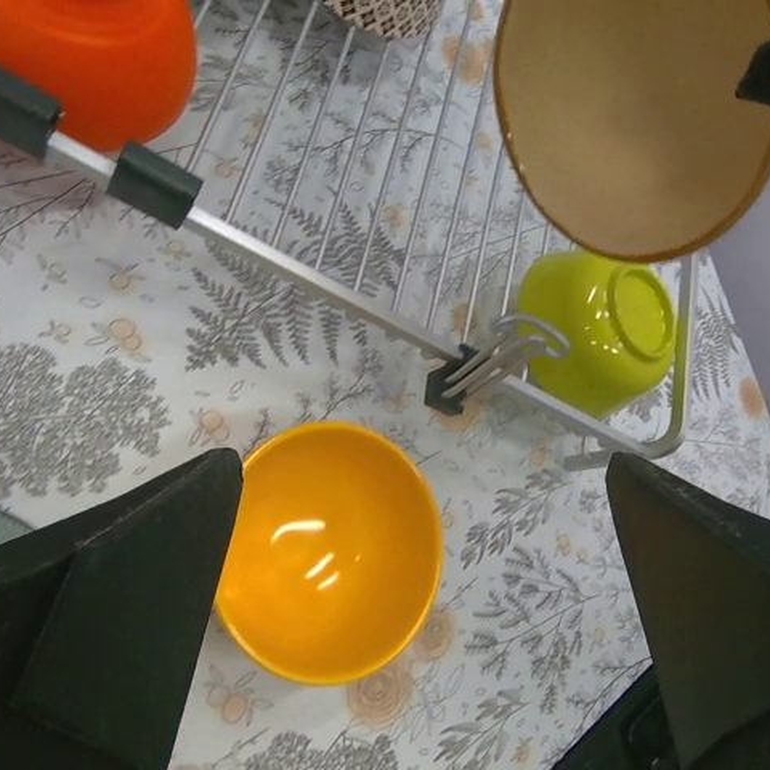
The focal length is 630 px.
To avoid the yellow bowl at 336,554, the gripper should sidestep right.
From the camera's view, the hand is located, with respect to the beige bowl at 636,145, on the left.
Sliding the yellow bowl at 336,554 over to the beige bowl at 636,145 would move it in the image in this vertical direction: up.
